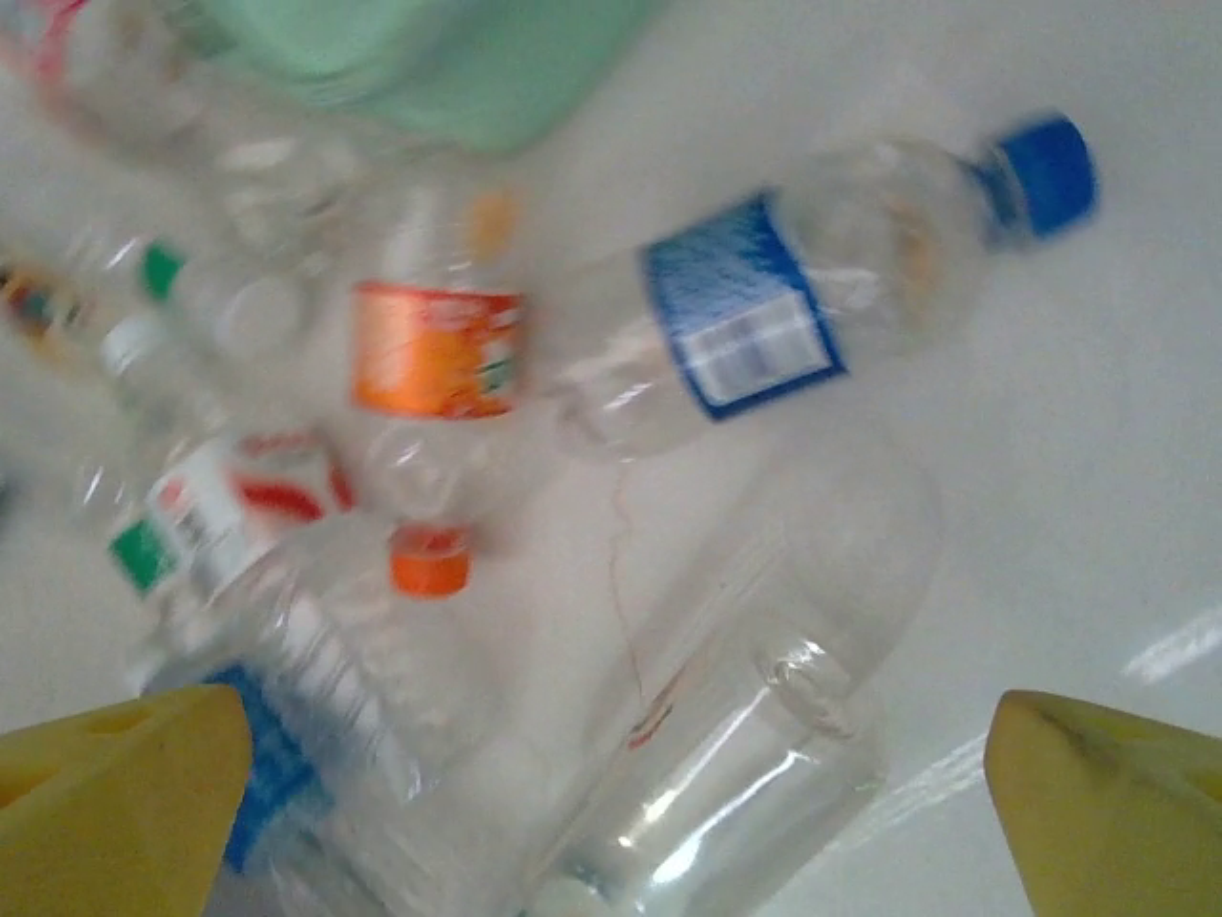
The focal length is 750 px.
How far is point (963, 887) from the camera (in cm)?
25.4
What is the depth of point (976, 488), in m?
0.234
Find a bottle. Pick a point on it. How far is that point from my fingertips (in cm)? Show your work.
Where the fingertips would meet: pixel (618, 727), depth ≈ 9.4 cm
Bottle: pixel (842, 268), depth ≈ 19.9 cm
Ahead = object depth - fingertip depth = 19.9 - 9.4 = 10.5 cm
Right of the fingertips ≈ 6.1 cm
Down from the fingertips ≈ -8.4 cm
Total distance = sqrt(ahead^2 + right^2 + down^2) = sqrt(10.5^2 + 6.1^2 + (-8.4)^2) = 14.8 cm
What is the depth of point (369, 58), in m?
0.192
